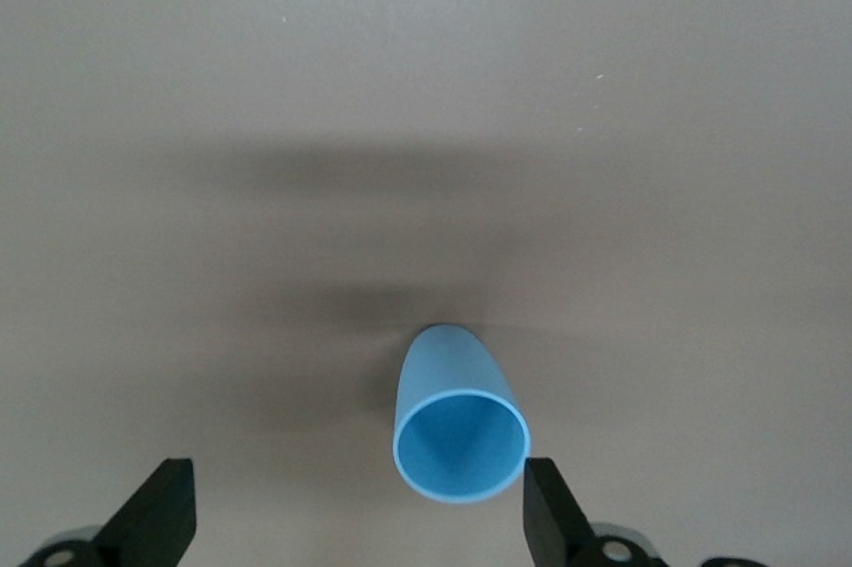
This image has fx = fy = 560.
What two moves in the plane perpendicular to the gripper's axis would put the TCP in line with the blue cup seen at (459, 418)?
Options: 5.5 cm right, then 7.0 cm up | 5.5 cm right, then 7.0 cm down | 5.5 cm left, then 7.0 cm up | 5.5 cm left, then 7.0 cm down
5.5 cm right, then 7.0 cm down
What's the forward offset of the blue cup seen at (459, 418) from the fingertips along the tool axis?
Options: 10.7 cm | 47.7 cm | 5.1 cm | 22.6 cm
22.6 cm
